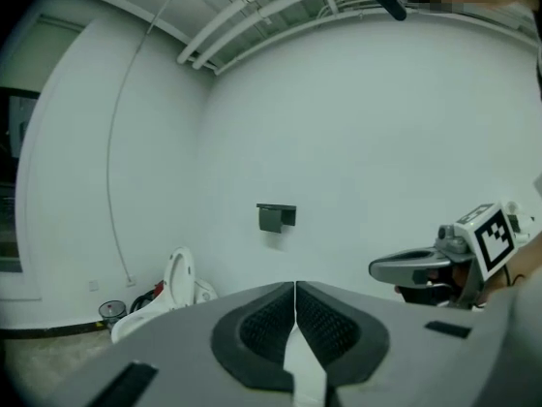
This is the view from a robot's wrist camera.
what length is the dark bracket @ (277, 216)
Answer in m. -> It's 0.182 meters long.
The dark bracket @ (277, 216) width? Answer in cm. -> It measures about 12.9 centimeters.
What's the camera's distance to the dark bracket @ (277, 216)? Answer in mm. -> It's roughly 651 millimeters from the lens.
